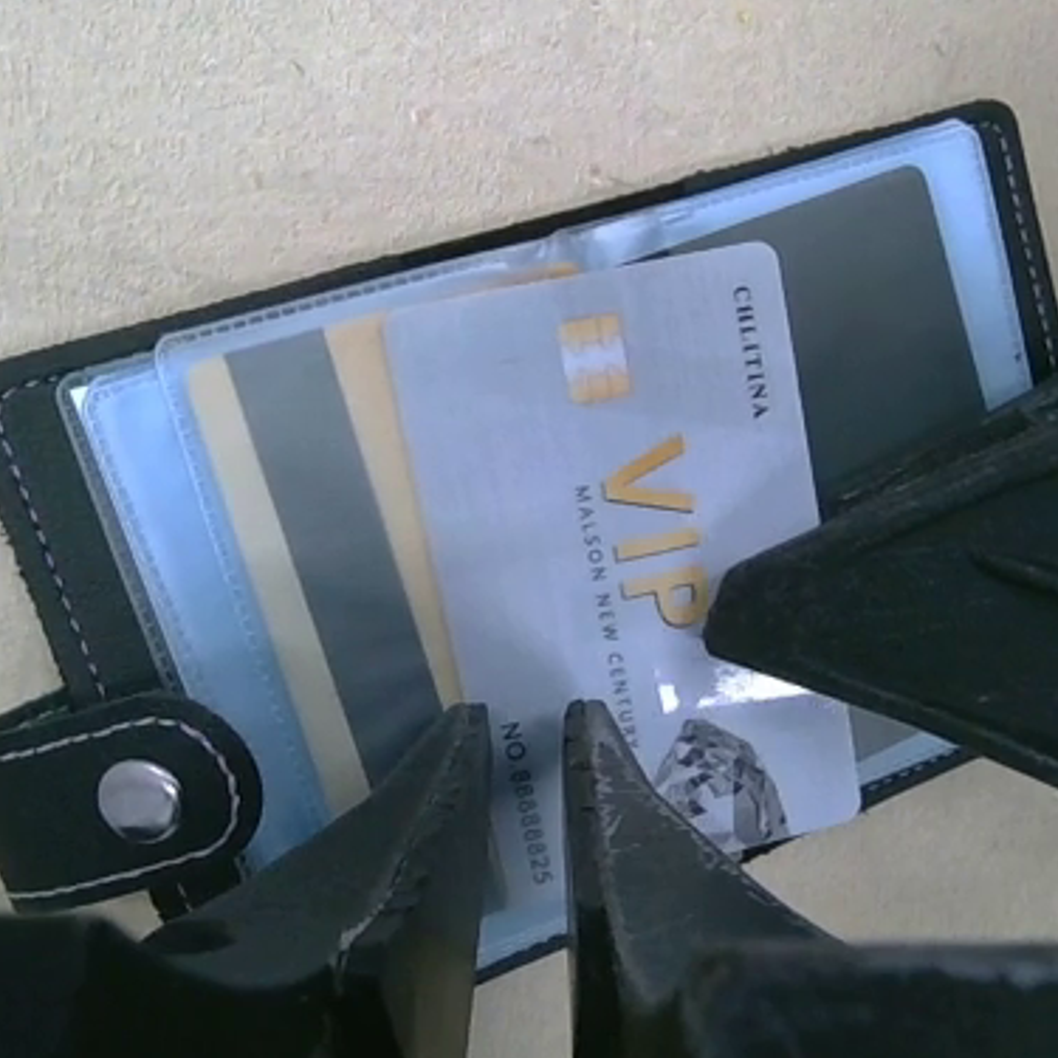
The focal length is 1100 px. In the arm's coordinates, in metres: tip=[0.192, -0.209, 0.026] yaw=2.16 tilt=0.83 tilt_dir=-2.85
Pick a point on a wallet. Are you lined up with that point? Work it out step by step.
Wallet: pixel (901, 229)
Spot straight below the gripper: (519, 721)
Gap right in the image ~ 0.059 m
Gap up in the image ~ 0.071 m
Image right, in the arm's axes = (cos(yaw), sin(yaw)) = (cos(2.16), sin(2.16)) = (-0.556, 0.831)
Image up, in the arm's axes = (-sin(yaw), cos(yaw)) = (-0.831, -0.556)
Move = gap right * image right + gap up * image up = 0.059 * (-0.556, 0.831) + 0.071 * (-0.831, -0.556) = (-0.092, 0.010) m
New position = tip + move = (0.192, -0.209) + (-0.092, 0.010) = (0.100, -0.199) m
Distance to move = sqrt((-0.092)**2 + 0.010**2) = 0.093 m
Lined up (within 0.02 m)? 0.093 >= 0.02, so no
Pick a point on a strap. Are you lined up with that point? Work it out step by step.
Strap: pixel (111, 799)
Spot straight below the gripper: (519, 721)
Gap right in the image ~ -0.050 m
Gap up in the image ~ -0.001 m
Image right, in the arm's axes = (cos(yaw), sin(yaw)) = (cos(2.16), sin(2.16)) = (-0.556, 0.831)
Image up, in the arm's axes = (-sin(yaw), cos(yaw)) = (-0.831, -0.556)
Move = gap right * image right + gap up * image up = -0.050 * (-0.556, 0.831) + (-0.001) * (-0.831, -0.556) = (0.029, -0.041) m
New position = tip + move = (0.192, -0.209) + (0.029, -0.041) = (0.221, -0.250) m
Distance to move = sqrt(0.029**2 + (-0.041)**2) = 0.050 m
Lined up (within 0.02 m)? 0.050 >= 0.02, so no
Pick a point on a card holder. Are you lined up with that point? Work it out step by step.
Card holder: pixel (117, 715)
Spot straight below the gripper: (519, 721)
Gap right in the image ~ -0.049 m
Gap up in the image ~ 0.008 m
Image right, in the arm's axes = (cos(yaw), sin(yaw)) = (cos(2.16), sin(2.16)) = (-0.556, 0.831)
Image up, in the arm's axes = (-sin(yaw), cos(yaw)) = (-0.831, -0.556)
Move = gap right * image right + gap up * image up = -0.049 * (-0.556, 0.831) + 0.008 * (-0.831, -0.556) = (0.021, -0.045) m
New position = tip + move = (0.192, -0.209) + (0.021, -0.045) = (0.213, -0.254) m
Distance to move = sqrt(0.021**2 + (-0.045)**2) = 0.050 m
Lined up (within 0.02 m)? 0.050 >= 0.02, so no
